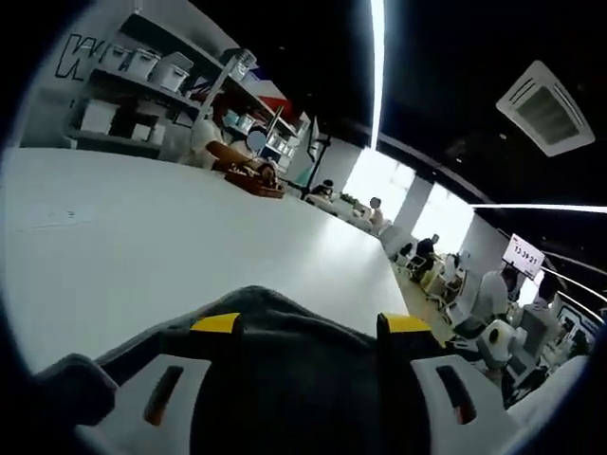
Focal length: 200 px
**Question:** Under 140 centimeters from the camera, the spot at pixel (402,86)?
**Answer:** no

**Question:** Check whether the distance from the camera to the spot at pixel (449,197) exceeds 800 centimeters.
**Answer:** no

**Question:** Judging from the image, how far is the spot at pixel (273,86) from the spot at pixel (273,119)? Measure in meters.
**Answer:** Approximately 1.068 meters.

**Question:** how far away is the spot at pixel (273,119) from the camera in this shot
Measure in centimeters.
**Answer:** Maybe 314.1 centimeters.

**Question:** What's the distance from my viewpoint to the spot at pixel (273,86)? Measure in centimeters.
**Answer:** The depth is 338.8 centimeters.

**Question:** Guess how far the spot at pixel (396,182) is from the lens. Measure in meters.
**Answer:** That's 5.273 meters.

